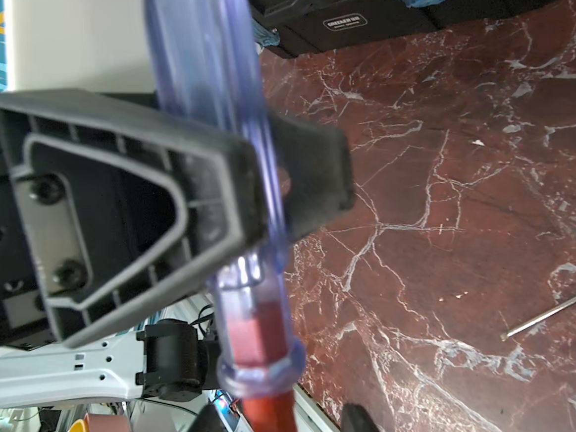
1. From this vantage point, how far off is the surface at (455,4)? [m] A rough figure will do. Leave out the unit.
0.32
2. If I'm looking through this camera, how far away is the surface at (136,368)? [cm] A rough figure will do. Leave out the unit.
37
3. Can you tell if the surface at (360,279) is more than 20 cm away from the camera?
Yes
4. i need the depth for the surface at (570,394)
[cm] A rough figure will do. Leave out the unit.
23
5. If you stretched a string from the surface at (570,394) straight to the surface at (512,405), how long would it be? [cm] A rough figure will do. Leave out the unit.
4
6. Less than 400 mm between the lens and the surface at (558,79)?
Yes
